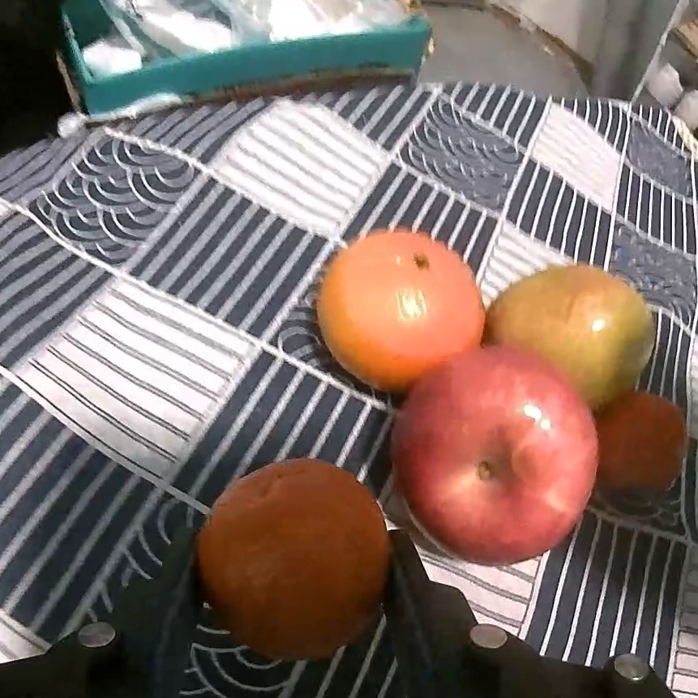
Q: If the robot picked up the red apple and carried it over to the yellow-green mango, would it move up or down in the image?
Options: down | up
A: up
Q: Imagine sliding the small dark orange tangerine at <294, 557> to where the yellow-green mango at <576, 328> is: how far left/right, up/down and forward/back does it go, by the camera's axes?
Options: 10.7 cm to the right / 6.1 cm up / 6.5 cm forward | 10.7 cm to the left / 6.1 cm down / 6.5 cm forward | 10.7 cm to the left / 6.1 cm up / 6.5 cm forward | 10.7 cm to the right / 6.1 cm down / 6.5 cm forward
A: 10.7 cm to the right / 6.1 cm up / 6.5 cm forward
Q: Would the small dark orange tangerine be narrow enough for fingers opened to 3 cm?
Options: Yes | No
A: No
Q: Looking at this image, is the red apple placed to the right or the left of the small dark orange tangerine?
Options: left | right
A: right
